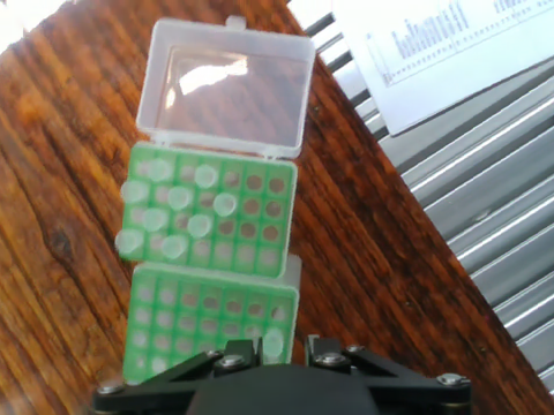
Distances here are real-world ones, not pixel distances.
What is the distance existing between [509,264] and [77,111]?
1.480 feet

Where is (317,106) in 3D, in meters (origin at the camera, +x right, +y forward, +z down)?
(0.040, 0.506, -0.098)

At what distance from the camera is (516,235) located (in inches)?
19.66

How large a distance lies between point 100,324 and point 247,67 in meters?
0.298

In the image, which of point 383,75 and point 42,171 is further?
point 42,171

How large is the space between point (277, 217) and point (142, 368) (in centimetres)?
15.5

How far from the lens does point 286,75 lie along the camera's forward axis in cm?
46.2

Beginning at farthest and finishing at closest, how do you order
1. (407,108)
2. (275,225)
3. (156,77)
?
(407,108) > (156,77) > (275,225)

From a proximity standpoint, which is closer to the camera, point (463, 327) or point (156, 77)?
point (156, 77)

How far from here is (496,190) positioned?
0.498 meters

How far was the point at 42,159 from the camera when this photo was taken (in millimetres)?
535

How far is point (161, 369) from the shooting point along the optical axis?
0.397 metres

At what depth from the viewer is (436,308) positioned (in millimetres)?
508

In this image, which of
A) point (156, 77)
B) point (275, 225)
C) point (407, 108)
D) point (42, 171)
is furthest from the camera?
point (42, 171)

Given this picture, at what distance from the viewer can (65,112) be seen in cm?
52.9

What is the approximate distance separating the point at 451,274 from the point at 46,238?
1.336ft

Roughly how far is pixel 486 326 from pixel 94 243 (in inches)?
15.67

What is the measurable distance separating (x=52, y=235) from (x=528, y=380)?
49.4 centimetres

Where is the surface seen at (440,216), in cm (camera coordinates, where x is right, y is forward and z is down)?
(15.9, 50.3, 0.8)

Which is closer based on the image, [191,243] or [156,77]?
[191,243]

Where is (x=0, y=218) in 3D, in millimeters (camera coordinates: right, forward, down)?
(-282, 543, 11)

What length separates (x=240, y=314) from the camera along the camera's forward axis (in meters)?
0.387

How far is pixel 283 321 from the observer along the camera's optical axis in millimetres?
386
